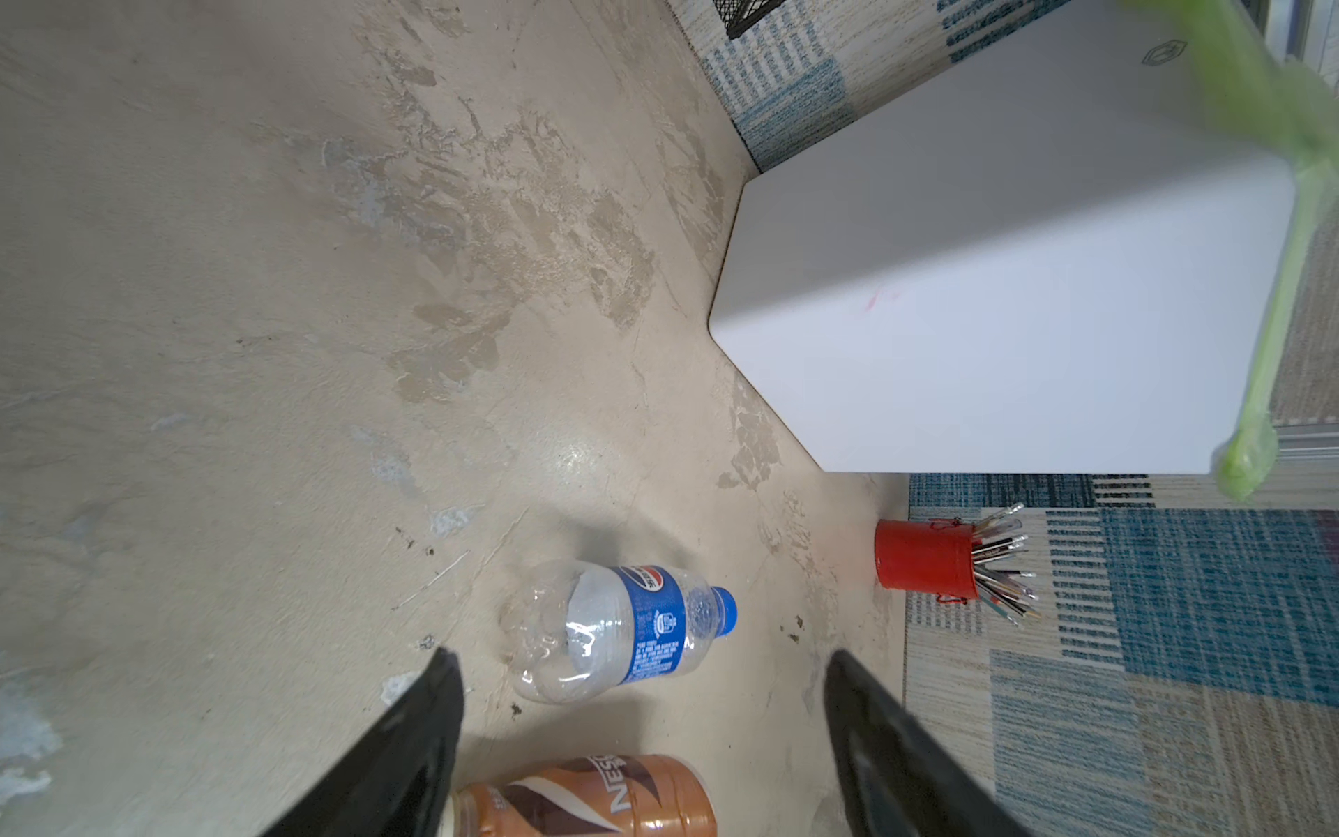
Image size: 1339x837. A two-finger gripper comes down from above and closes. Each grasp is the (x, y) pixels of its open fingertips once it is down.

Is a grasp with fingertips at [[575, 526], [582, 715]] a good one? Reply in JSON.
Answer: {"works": true}

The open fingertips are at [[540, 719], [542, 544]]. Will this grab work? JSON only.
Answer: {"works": false, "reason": "off_balance"}

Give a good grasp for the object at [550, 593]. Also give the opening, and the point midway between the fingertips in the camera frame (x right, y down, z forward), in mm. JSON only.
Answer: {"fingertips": [[612, 692], [619, 544]], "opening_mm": 74, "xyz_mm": [-15, 112, 266]}

